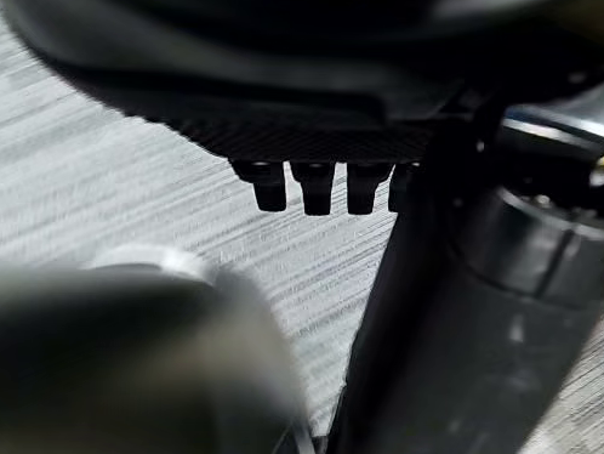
measured depth of the spot at 9,38 (inches): 29.4
real distance the spot at 115,154 to the spot at 0,77 (inches): 9.7
distance camera to the spot at 160,333 (inches): 6.7
depth at the spot at 258,274 (inches): 24.6
